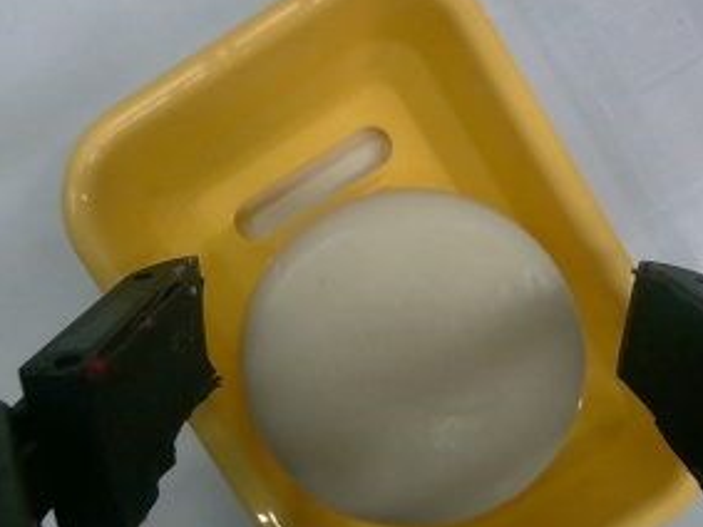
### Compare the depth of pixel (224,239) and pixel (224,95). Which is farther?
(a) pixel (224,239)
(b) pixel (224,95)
(a) pixel (224,239)

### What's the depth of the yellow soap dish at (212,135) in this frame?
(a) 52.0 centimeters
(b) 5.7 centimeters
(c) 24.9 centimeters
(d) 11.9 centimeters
(d) 11.9 centimeters

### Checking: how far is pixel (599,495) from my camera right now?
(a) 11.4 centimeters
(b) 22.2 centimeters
(a) 11.4 centimeters

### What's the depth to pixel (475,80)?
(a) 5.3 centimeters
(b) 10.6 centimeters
(b) 10.6 centimeters

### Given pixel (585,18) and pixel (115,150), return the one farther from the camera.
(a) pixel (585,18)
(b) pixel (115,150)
(a) pixel (585,18)

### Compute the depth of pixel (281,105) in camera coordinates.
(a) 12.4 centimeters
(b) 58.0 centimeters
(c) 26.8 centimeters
(a) 12.4 centimeters

